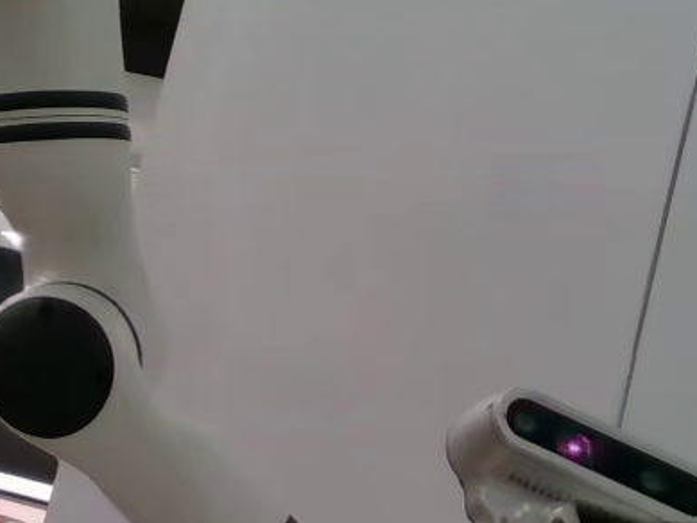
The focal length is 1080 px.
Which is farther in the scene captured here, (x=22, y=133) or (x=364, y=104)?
(x=364, y=104)

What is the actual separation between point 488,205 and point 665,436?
7.78 inches

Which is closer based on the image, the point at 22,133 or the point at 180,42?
the point at 22,133

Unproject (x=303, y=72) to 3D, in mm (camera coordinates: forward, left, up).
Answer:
(823, 34, 141)

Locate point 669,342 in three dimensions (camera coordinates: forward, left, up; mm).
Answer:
(746, -214, -55)

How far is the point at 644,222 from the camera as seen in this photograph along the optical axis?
0.77m

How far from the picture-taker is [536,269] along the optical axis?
2.514 feet

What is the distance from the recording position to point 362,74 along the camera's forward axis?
2.688 ft

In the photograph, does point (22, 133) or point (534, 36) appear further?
point (534, 36)

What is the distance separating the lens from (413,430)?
0.75 metres

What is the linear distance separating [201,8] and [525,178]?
28.1 cm

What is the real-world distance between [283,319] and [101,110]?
34.5cm

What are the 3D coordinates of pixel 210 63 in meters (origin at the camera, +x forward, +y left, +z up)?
(0.829, 0.105, 0.150)

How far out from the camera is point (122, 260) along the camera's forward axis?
46.3 cm

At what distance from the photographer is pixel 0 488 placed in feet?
12.38

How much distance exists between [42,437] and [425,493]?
36.8cm

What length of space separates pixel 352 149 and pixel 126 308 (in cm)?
36.8

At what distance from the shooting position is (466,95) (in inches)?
31.82

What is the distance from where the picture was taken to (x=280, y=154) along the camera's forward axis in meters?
0.80

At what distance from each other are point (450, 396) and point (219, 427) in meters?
0.16

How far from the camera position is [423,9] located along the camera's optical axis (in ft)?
2.73
